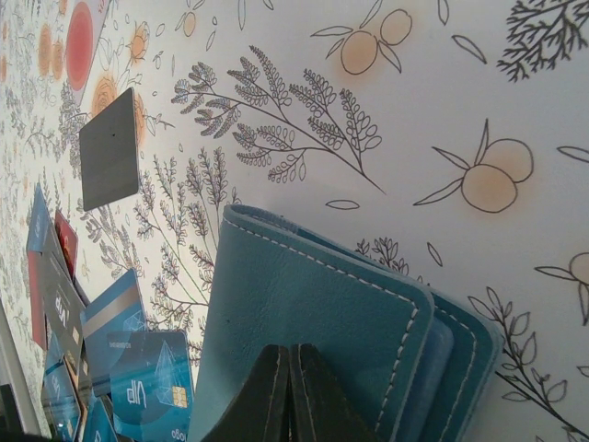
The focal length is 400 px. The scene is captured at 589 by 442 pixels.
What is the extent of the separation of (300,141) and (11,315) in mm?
483

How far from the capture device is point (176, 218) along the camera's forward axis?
16.9 centimetres

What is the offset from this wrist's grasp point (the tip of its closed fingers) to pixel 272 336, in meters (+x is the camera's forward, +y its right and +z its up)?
(0.008, -0.006, 0.004)

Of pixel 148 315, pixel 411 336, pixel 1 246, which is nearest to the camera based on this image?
pixel 411 336

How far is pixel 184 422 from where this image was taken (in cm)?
16.6

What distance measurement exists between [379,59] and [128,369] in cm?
19.1

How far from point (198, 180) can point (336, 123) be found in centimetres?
7.0

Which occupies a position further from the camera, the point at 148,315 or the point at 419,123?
the point at 148,315

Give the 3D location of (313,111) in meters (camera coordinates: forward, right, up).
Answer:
(0.112, 0.005, 0.031)

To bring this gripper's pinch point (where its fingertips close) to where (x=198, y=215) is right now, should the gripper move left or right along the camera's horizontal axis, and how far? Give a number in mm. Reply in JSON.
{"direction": "left", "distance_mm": 38}

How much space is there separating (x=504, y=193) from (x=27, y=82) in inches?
16.48

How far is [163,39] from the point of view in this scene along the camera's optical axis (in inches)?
6.79

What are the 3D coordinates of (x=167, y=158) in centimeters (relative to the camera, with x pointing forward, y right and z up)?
(17.3, -5.6, 2.7)

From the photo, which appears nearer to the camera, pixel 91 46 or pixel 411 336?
pixel 411 336

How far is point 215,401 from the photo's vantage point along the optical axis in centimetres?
12.6

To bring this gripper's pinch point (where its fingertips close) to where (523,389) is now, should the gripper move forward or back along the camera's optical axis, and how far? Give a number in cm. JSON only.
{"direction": "back", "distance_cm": 1.9}

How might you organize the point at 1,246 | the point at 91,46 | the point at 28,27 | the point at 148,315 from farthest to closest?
the point at 1,246, the point at 28,27, the point at 91,46, the point at 148,315

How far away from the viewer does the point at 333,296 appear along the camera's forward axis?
89 mm

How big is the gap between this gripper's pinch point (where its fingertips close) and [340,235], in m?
0.035

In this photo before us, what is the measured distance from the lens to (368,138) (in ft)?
0.325

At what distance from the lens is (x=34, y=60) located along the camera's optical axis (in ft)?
1.102

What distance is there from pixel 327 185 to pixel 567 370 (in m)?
0.066

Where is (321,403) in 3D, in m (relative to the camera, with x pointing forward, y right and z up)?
(0.063, 0.004, -0.029)

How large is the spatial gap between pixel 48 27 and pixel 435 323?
0.357m

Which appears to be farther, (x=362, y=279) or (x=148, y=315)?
(x=148, y=315)

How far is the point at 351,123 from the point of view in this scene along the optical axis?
10.3 cm

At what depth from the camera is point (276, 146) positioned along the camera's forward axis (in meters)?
0.123
